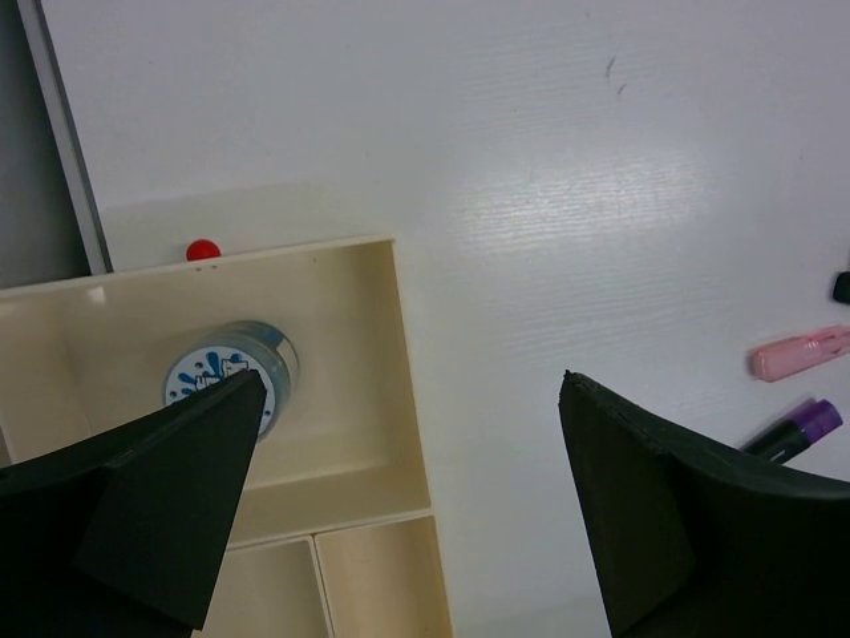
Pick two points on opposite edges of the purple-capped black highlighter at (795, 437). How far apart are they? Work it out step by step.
Physical span ~ 2.6 cm
Edges: (783, 420), (803, 449)
Span in pixels = sqrt((803 - 783)**2 + (449 - 420)**2) = 35 px
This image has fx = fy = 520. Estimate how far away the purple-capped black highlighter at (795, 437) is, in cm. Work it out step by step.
Distance = focal length * physical span / span in pixels = 520 * 2.6 / 35 = 38.6 cm
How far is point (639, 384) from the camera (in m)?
0.39
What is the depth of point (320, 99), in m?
0.33
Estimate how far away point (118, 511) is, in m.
0.08
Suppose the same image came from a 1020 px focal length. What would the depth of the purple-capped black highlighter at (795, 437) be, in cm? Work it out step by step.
Distance = focal length * physical span / span in pixels = 1020 * 2.6 / 35 = 75.8 cm
